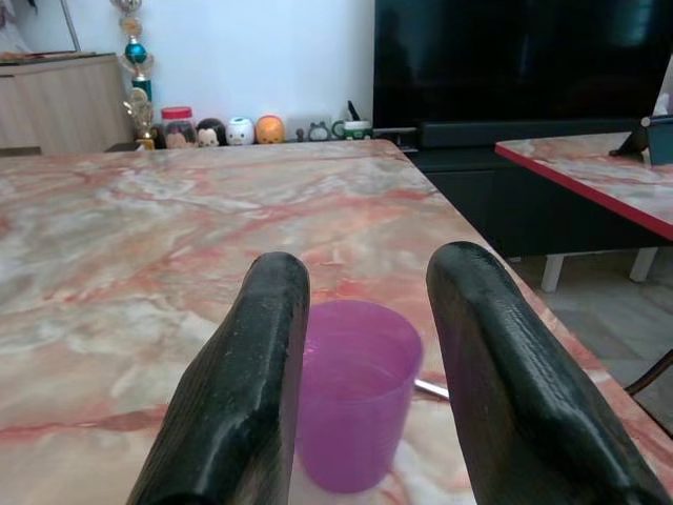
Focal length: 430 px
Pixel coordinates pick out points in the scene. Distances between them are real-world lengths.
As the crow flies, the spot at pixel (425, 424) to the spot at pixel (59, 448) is 212 millimetres.
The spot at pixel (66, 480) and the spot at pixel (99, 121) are 1226 millimetres apart.
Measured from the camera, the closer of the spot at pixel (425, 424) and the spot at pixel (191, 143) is the spot at pixel (425, 424).
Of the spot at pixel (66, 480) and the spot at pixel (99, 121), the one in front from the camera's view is the spot at pixel (66, 480).
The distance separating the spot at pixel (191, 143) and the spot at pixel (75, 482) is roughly 1316 millimetres.
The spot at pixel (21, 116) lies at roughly 915 millimetres from the camera.
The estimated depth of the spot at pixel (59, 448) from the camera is 246 millimetres.
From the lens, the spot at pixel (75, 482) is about 227 millimetres away.
